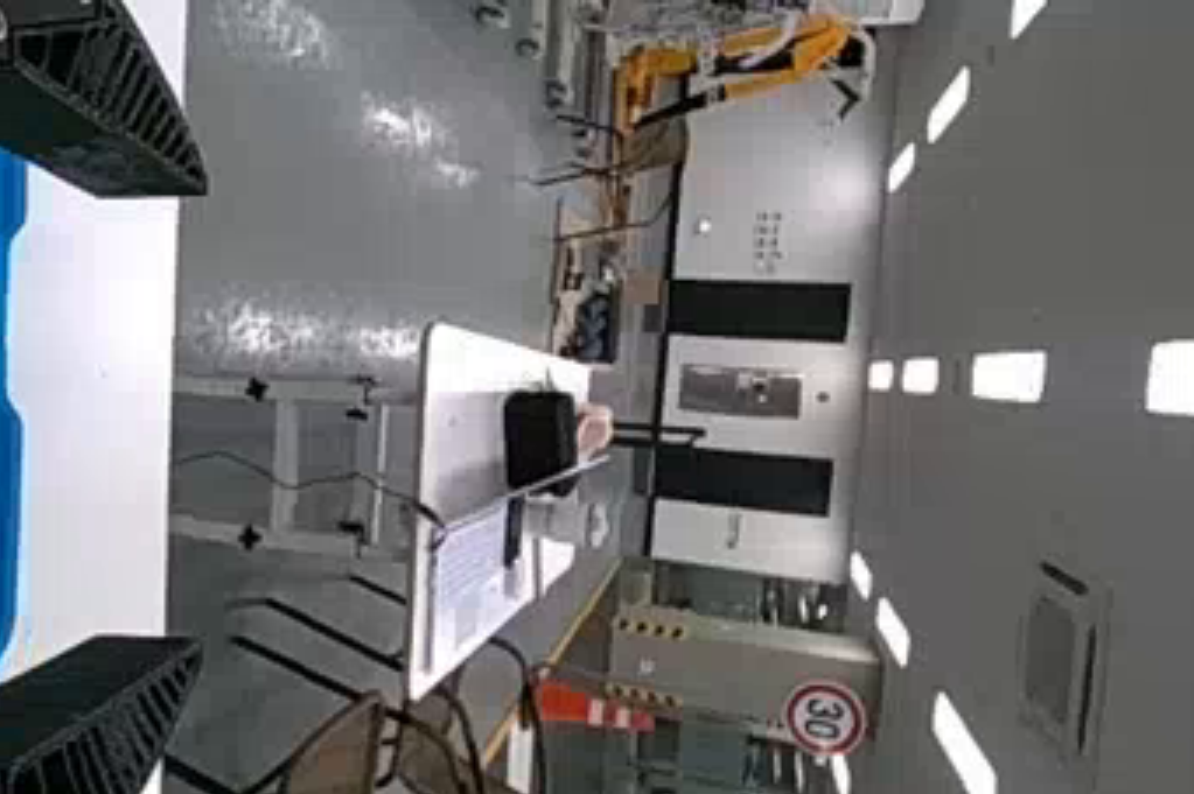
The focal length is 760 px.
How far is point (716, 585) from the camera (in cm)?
960.5
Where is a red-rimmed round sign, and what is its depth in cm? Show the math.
Pixel: (824, 715)
Opposite edges: (786, 718), (866, 718)
Size in pixels = 866 - 786 = 80 px
Real size ≈ 44.7 cm
Distance = focal length · real size / size in pixels = 760 · 44.7 / 80 = 424.6 cm
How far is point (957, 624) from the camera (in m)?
5.07
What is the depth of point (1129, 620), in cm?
301.8
